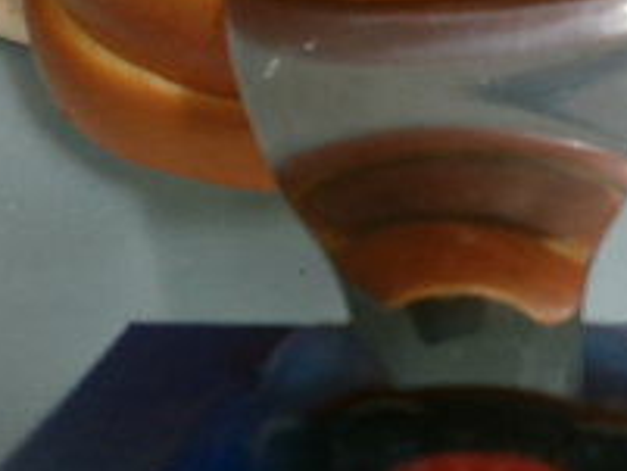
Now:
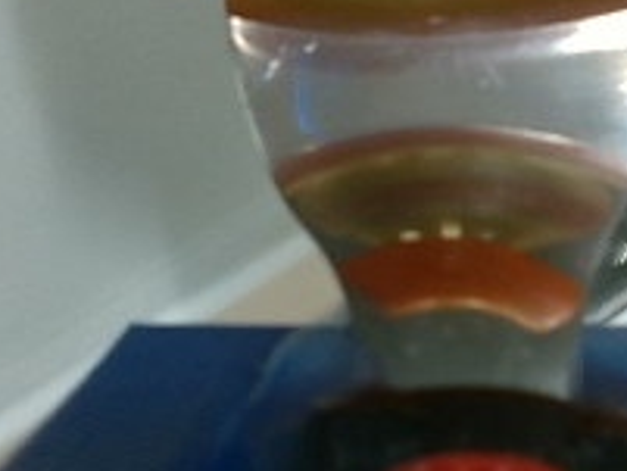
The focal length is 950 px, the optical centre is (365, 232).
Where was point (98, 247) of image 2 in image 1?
out of view
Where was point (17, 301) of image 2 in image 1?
out of view
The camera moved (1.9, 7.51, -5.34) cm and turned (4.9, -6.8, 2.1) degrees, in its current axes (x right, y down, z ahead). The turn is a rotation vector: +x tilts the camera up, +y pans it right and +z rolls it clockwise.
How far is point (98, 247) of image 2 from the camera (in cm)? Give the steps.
Same point in image 1: out of view, so can't triangulate
Depth by eye ≈ 16.5 cm
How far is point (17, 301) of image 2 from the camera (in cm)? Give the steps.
Same point in image 1: out of view, so can't triangulate
Depth by eye ≈ 16.4 cm
